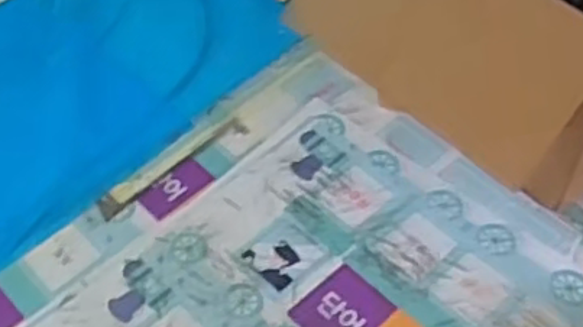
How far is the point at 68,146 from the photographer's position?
102.2 centimetres

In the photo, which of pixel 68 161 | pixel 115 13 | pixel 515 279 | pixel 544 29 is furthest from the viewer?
pixel 115 13

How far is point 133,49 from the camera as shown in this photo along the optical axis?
3.698 ft

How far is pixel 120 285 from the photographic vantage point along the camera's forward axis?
881 mm

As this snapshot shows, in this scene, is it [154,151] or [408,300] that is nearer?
[408,300]

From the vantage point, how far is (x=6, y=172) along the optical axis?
0.99 meters

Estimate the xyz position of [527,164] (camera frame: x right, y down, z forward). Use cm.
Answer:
(22.6, 0.0, 83.8)

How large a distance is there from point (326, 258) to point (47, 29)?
1.775 feet

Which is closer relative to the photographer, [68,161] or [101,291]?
[101,291]

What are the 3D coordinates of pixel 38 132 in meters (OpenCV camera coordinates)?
(-0.318, -0.039, 1.037)

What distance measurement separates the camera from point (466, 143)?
87.2cm

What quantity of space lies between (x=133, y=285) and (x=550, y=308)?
1.376ft

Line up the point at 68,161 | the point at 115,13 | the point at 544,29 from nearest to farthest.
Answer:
the point at 544,29
the point at 68,161
the point at 115,13

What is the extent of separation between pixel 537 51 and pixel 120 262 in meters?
0.47

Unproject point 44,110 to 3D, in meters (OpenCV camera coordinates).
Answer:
(-0.318, -0.068, 1.063)

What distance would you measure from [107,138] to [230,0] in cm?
29.4

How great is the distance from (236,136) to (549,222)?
36.2cm

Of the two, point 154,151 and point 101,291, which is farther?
point 154,151

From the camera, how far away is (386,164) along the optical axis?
99.2 cm

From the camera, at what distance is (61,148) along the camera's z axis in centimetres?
102.2

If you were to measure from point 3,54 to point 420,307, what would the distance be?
65.8cm

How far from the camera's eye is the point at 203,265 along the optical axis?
0.90 m

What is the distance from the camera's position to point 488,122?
33.70 inches
